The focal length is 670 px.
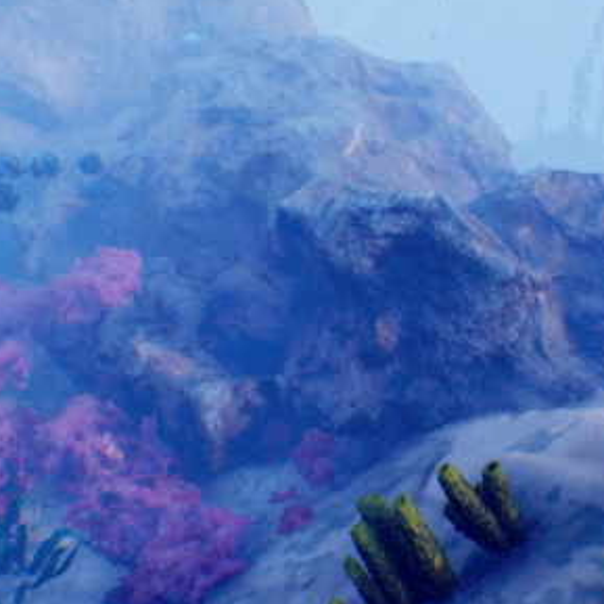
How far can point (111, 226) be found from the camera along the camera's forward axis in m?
13.2

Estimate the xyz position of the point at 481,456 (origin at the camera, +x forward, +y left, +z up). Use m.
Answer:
(5.05, -1.41, -1.19)

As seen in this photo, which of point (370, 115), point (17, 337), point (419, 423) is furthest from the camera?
point (370, 115)

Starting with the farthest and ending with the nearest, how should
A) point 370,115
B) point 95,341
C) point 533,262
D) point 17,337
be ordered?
point 370,115 > point 17,337 > point 95,341 > point 533,262

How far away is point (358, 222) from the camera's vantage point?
318 inches

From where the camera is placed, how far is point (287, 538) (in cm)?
660

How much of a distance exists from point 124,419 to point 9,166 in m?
5.08

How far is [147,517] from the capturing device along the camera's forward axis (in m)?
7.94

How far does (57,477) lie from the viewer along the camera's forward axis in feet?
27.9

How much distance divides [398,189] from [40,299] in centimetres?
552

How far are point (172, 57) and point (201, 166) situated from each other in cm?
670

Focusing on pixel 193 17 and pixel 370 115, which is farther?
pixel 193 17

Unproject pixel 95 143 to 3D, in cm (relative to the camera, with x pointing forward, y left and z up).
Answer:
(1496, 412, 335)

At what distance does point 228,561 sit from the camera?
21.3ft

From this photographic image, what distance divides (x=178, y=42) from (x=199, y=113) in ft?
17.2

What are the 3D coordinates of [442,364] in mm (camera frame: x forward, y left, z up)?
(7533, -1642, -713)

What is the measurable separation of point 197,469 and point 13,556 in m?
1.99

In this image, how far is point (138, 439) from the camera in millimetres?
8629

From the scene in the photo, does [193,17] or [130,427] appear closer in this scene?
[130,427]

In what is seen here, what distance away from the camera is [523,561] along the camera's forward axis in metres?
3.68

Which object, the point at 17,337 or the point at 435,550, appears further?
the point at 17,337

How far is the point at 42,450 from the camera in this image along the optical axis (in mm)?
8893

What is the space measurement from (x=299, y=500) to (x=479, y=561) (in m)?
3.27
